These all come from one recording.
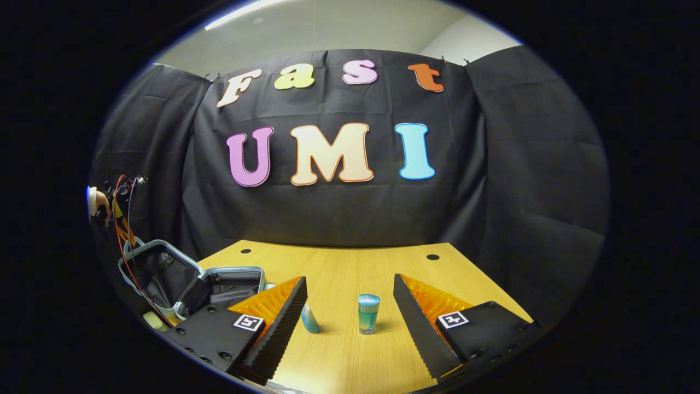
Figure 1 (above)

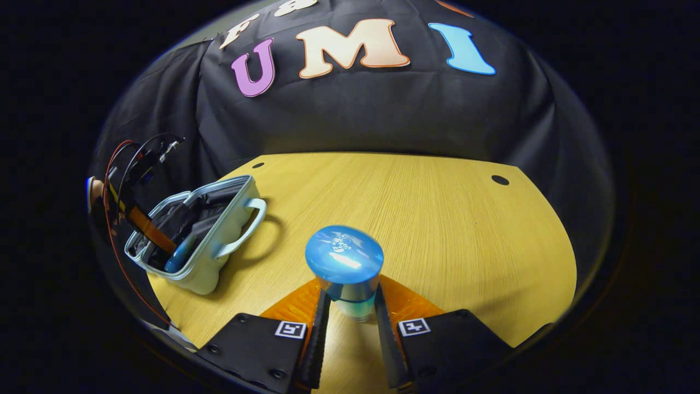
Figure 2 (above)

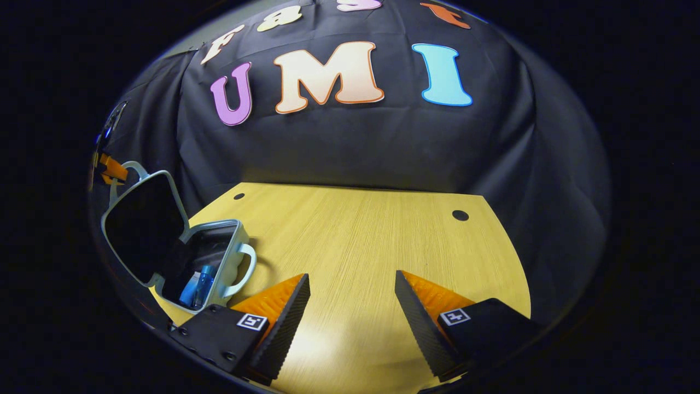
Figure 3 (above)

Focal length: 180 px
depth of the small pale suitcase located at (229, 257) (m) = 0.304
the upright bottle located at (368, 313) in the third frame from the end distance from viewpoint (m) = 0.262
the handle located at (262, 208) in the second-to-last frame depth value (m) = 0.279
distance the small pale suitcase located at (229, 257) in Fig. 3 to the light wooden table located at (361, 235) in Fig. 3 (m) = 0.326
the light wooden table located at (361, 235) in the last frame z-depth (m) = 0.440
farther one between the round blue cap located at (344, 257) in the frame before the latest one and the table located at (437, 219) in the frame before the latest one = table
